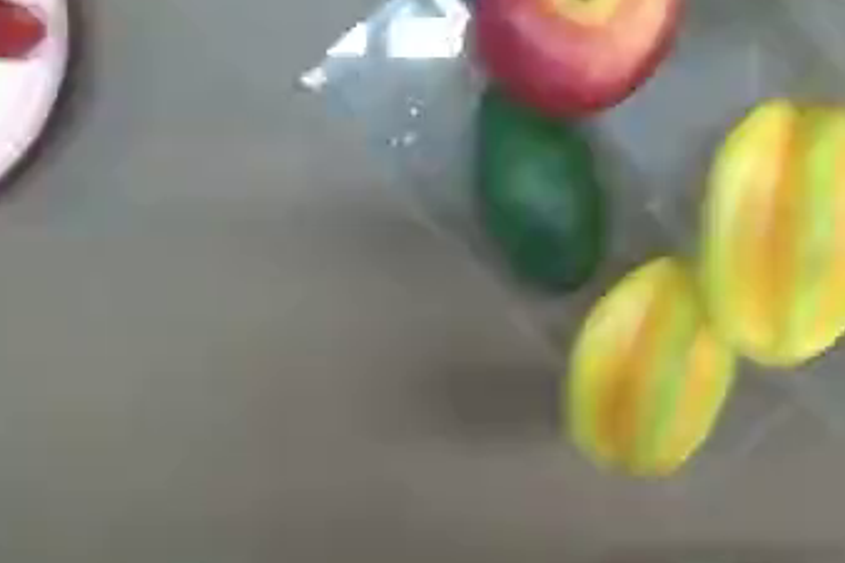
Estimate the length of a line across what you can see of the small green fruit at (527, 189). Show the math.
True size ≈ 5.6 cm
Opposite edges: (474, 189), (604, 189)
Apparent size = 604 - 474 = 130 px
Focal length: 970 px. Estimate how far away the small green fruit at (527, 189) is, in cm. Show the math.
Distance = focal length × true size / apparent size = 970 × 5.6 / 130 = 41.8 cm
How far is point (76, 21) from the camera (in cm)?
46.2
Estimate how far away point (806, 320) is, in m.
0.369
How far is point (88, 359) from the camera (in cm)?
49.5
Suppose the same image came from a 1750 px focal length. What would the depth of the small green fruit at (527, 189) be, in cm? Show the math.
Distance = focal length × true size / apparent size = 1750 × 5.6 / 130 = 75.4 cm
